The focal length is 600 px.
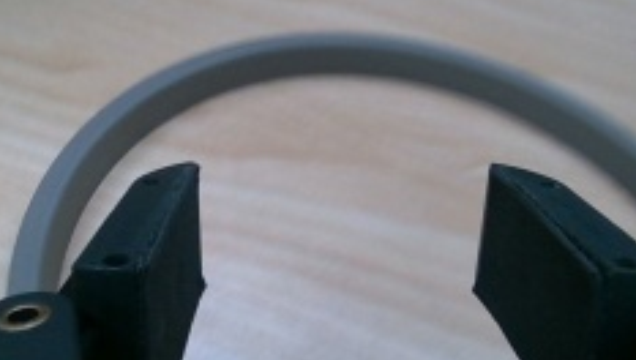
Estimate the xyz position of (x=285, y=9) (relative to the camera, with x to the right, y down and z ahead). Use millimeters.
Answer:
(-16, -79, 274)

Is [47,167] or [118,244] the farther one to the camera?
[47,167]

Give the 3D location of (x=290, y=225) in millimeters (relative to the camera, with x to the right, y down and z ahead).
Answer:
(-9, 14, 184)

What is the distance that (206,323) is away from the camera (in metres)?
0.156

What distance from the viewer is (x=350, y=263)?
177 mm

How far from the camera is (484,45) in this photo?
0.905 ft

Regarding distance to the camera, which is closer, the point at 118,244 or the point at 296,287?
the point at 118,244

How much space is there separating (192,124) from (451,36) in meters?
0.135

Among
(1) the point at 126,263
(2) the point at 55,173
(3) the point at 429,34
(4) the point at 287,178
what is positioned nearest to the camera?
(1) the point at 126,263

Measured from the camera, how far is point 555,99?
22.8cm

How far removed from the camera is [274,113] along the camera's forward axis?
22.0 cm

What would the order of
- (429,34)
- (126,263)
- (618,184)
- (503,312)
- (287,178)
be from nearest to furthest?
(126,263) < (503,312) < (287,178) < (618,184) < (429,34)

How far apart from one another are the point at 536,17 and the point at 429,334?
203 mm

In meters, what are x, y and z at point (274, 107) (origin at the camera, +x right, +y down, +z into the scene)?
(-0.017, -0.027, 0.223)

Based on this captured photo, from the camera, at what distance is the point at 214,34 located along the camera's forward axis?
253mm

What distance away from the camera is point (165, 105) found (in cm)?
20.5

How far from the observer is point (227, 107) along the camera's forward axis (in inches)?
8.61

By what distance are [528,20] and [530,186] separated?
233mm

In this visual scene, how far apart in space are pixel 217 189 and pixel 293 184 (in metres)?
0.025

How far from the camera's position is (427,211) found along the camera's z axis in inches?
7.72

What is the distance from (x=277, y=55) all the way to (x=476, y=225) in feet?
0.321

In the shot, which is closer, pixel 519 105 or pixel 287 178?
pixel 287 178

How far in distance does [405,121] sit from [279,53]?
2.17 inches
